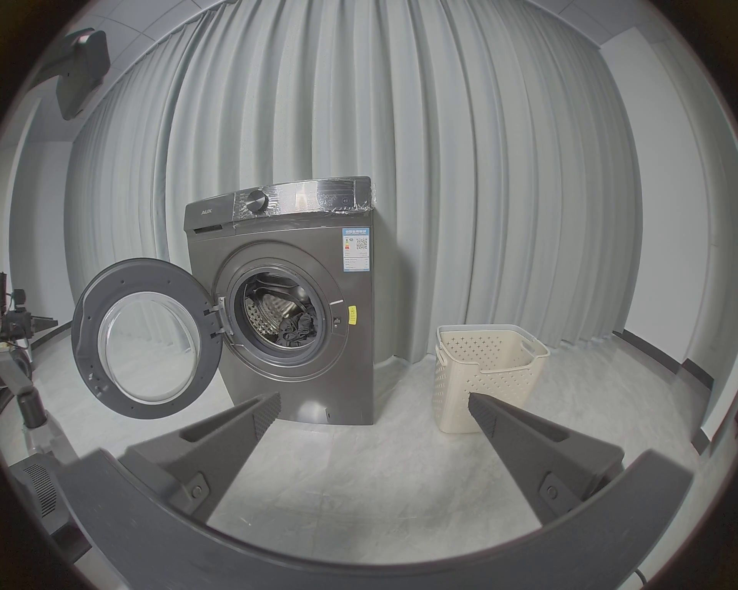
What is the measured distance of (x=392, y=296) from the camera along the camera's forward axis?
40.09 inches

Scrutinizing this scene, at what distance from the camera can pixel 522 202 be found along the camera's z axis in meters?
0.81

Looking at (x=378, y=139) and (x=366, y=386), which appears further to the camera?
(x=378, y=139)

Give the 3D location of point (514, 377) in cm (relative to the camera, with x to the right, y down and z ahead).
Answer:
(46.9, 27.2, 52.9)

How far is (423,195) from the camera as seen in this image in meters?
0.83

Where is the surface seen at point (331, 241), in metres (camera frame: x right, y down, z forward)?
(-0.093, -0.131, 0.486)

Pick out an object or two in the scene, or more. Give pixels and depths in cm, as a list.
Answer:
- basket (476, 384): 54.2 cm

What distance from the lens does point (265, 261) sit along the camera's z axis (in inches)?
20.12

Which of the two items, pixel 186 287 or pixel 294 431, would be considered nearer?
pixel 186 287

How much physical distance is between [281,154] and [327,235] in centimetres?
73.8

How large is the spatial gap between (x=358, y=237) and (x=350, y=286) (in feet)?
0.42

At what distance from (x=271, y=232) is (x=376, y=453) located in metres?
0.77

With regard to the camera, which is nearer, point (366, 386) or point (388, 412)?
point (366, 386)

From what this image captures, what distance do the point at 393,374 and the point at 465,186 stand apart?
1002 mm

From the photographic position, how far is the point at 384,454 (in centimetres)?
56.7

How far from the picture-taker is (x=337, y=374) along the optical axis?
0.60m

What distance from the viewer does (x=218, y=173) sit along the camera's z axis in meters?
0.77

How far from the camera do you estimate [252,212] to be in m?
0.45
